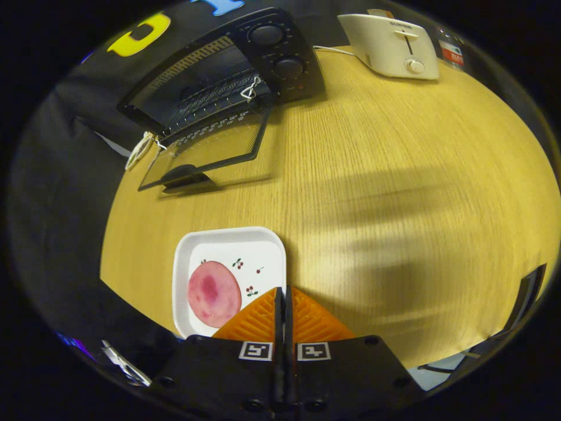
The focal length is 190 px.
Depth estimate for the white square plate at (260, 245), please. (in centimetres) 17.1
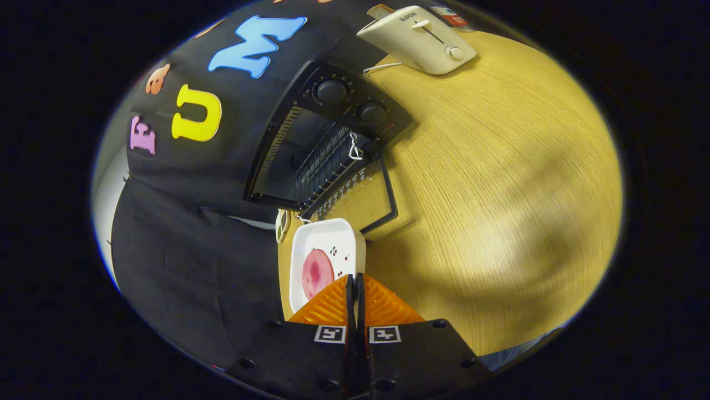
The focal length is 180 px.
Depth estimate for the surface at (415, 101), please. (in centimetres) 24.0
